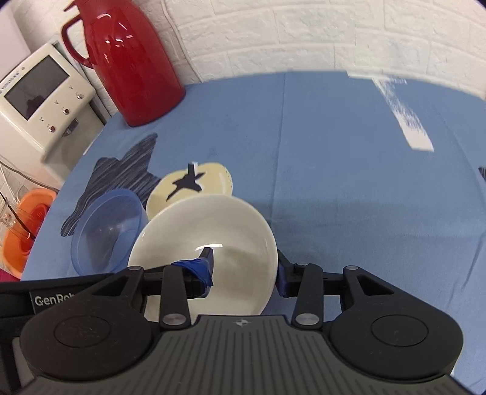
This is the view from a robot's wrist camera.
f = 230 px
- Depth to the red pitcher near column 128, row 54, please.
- Roughly 28.8 cm from the viewpoint.
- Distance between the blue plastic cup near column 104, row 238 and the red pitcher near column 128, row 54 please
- My estimate is 29.5 cm.
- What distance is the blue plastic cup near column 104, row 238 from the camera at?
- Estimated at 23.7 cm.
